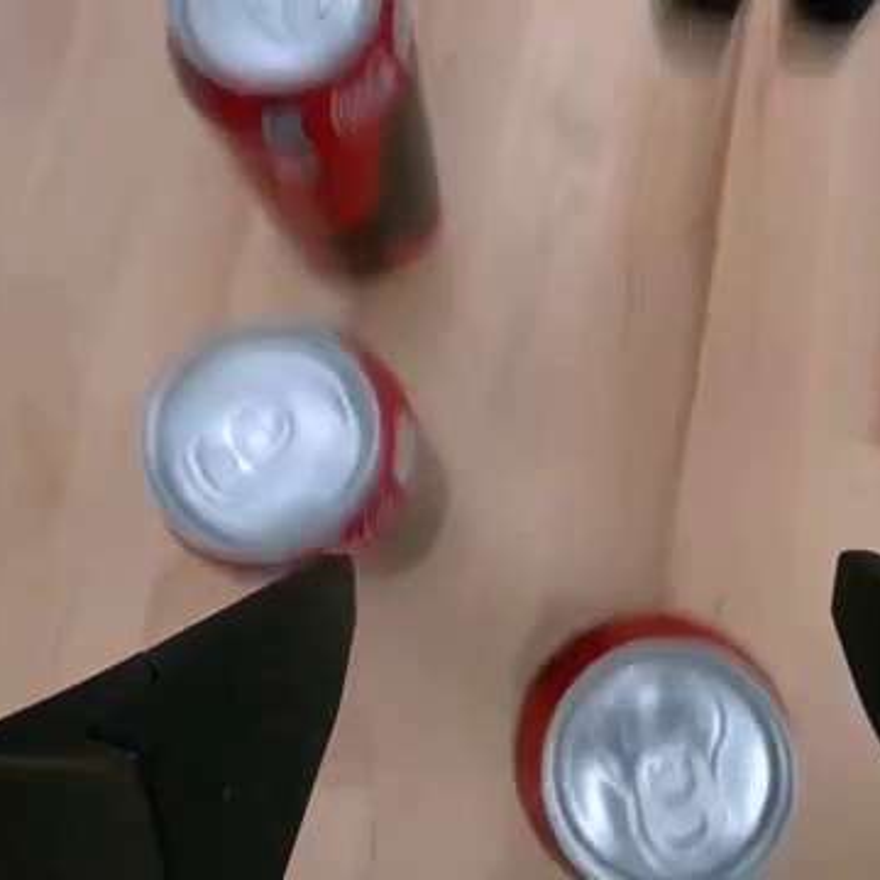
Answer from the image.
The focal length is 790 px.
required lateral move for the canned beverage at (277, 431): left
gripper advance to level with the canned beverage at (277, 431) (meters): 0.074
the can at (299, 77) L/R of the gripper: left
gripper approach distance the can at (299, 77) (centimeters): 12.2
